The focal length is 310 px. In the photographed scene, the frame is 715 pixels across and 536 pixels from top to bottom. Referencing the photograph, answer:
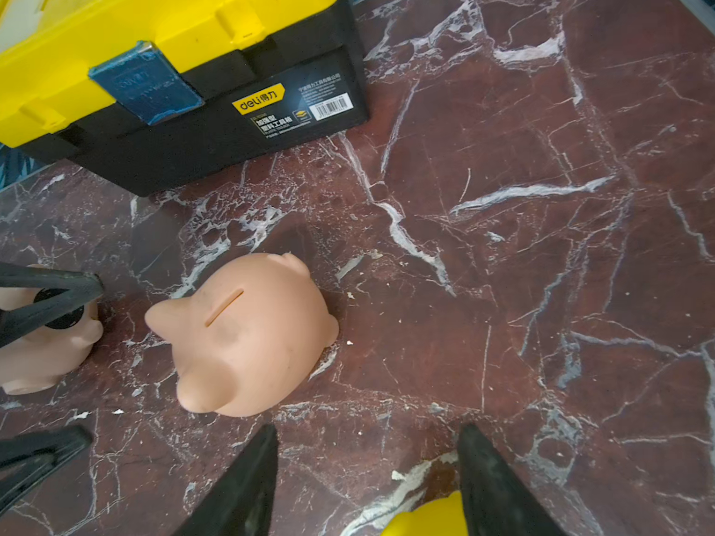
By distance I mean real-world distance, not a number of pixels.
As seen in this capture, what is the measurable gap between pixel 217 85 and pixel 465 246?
25.3 centimetres

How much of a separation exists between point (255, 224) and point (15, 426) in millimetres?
364

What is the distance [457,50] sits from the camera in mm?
341

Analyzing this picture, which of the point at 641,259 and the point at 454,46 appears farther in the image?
the point at 454,46

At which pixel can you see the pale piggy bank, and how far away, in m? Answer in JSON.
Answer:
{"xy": [21, 363], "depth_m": 0.311}

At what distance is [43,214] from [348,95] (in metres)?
0.533

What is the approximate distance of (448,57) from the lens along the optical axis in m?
0.342

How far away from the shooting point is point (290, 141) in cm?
36.1

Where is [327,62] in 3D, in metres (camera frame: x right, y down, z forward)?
(-0.026, -0.169, 0.275)

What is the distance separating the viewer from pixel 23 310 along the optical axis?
209 millimetres

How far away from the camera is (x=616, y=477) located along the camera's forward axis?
20.1 cm

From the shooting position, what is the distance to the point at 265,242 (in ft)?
1.145

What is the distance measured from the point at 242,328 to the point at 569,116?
32.3 centimetres

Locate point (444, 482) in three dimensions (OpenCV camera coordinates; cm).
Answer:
(6.3, 14.5, 23.1)

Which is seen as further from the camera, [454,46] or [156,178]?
[156,178]

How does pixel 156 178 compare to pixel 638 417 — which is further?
pixel 156 178

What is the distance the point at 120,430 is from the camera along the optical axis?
0.337 meters

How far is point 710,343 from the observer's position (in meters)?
0.205
